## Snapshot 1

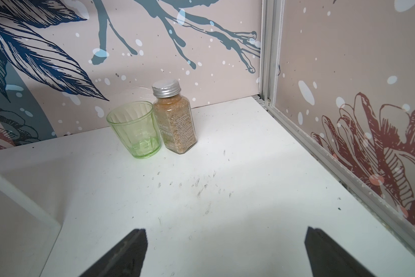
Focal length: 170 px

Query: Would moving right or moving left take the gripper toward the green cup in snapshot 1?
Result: Left
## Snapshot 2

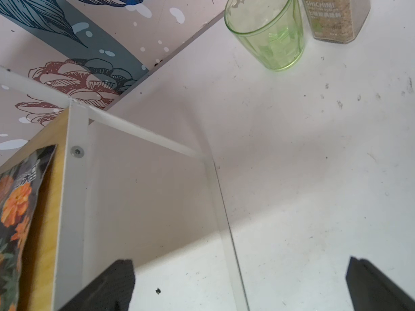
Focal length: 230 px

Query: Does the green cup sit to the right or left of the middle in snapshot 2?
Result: Right
